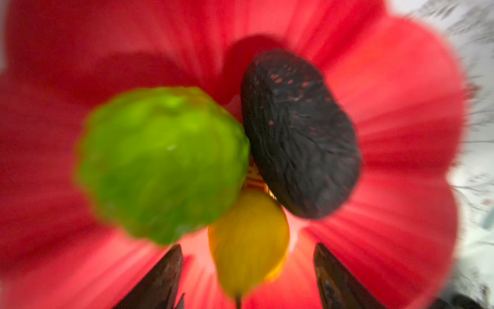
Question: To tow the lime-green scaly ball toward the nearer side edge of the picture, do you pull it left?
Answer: Yes.

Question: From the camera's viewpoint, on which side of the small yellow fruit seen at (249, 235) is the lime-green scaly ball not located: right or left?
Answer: Right.

